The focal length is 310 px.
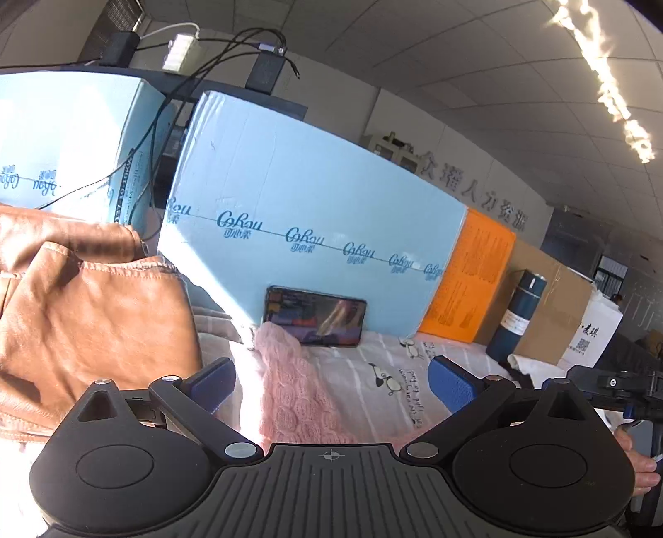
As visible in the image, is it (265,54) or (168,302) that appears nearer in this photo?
(168,302)

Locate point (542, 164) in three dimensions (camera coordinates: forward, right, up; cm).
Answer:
(361.2, 313.6, 180.2)

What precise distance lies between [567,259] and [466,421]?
285.36 inches

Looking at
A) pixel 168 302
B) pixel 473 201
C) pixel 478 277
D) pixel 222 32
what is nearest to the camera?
pixel 168 302

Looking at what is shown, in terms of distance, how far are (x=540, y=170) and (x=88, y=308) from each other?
211.66 inches

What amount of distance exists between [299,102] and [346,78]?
2.450ft

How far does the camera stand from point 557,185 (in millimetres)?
3992

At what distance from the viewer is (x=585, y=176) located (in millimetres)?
3027

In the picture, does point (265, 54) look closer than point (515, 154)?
Yes

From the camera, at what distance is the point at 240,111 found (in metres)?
0.283

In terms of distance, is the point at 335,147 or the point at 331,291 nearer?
the point at 335,147

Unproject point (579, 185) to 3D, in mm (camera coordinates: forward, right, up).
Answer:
(3413, 3743, 1518)

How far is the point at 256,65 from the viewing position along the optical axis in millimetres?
324

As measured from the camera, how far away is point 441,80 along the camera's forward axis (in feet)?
8.941

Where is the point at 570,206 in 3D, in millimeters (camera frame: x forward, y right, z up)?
(4539, 4587, 1512)

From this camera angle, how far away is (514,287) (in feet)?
2.127

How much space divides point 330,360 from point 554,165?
4.713 metres

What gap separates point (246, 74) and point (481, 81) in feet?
8.991

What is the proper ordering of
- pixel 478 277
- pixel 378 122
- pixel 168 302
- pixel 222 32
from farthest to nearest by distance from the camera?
pixel 378 122 → pixel 222 32 → pixel 478 277 → pixel 168 302

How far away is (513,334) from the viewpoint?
60.6cm

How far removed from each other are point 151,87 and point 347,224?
30.9 cm

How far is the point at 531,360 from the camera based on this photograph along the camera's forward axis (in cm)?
54.7

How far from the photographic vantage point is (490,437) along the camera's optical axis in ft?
0.198
